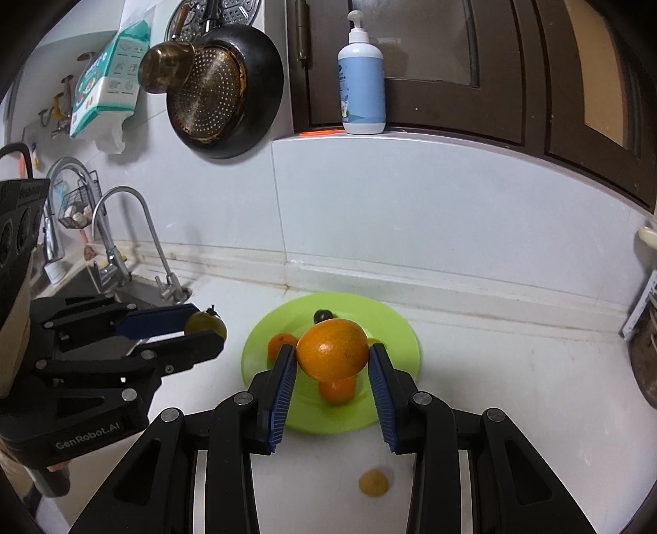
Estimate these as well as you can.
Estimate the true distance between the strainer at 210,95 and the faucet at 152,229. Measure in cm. 24.6 cm
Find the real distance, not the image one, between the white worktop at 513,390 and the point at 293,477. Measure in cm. 27.3 cm
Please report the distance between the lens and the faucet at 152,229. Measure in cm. 35.5 cm
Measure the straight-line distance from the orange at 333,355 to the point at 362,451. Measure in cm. 17.0 cm
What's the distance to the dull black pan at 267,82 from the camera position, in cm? 23.8 cm
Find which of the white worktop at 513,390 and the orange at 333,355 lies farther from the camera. the white worktop
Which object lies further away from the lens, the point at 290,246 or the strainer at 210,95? the point at 290,246
